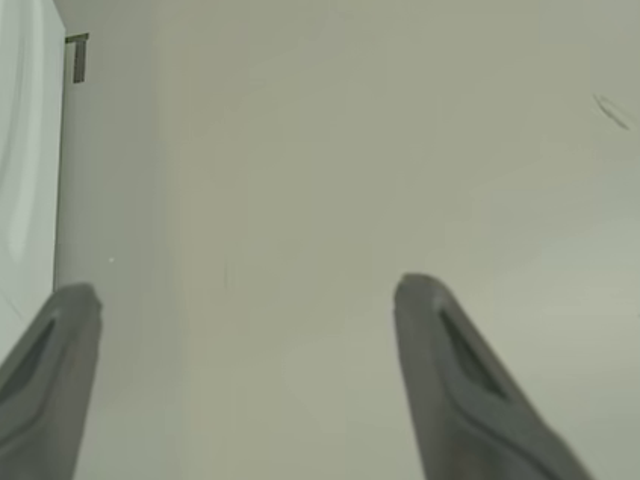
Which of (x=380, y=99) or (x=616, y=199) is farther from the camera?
(x=380, y=99)

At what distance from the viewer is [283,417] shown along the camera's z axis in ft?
1.572

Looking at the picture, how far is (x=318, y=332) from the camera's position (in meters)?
0.512

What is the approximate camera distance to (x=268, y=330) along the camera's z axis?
518 mm

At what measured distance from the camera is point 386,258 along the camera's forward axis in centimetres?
54.2

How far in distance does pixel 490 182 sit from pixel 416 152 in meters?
0.062

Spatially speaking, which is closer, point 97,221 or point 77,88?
point 97,221

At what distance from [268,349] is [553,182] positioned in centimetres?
24.1

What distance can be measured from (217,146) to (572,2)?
1.120 feet

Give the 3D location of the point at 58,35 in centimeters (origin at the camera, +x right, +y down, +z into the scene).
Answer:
(-24.3, -19.0, 67.6)

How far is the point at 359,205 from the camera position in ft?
1.885

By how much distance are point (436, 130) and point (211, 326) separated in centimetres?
23.9

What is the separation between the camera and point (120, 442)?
18.88 inches

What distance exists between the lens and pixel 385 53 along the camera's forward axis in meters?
0.673

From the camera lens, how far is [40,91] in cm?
59.2

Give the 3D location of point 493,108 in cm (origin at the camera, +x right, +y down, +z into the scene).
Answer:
(13.9, -10.6, 61.8)

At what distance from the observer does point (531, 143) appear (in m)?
0.591

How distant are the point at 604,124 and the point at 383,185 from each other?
6.87 inches

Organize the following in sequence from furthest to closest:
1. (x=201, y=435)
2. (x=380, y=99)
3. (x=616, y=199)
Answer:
(x=380, y=99), (x=616, y=199), (x=201, y=435)

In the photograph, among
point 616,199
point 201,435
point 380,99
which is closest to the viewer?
point 201,435

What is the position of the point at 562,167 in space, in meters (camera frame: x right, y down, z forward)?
(0.177, -0.054, 0.573)

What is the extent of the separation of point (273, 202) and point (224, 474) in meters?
0.213
